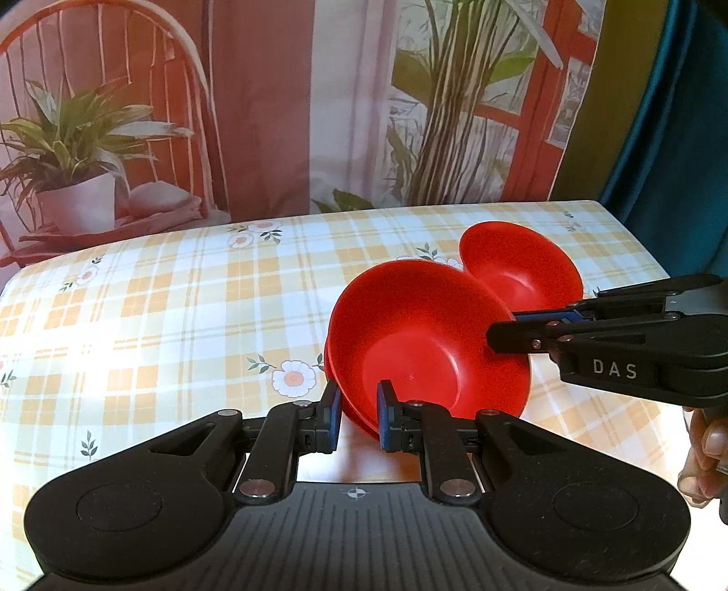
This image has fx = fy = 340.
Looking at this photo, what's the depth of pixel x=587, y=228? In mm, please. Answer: Seen from the camera, pixel x=587, y=228 lies at a depth of 418 mm.
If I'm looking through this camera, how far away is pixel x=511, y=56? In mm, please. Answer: Looking through the camera, pixel x=511, y=56 is about 314 mm away.
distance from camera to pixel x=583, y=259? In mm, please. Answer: The camera sees pixel x=583, y=259 at a depth of 365 mm.
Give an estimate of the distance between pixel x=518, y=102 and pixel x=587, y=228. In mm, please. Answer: A string stretched from pixel x=518, y=102 to pixel x=587, y=228 would measure 212 mm.
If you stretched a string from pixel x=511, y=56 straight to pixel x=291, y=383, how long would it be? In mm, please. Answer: The distance separating pixel x=511, y=56 and pixel x=291, y=383 is roughly 458 mm.
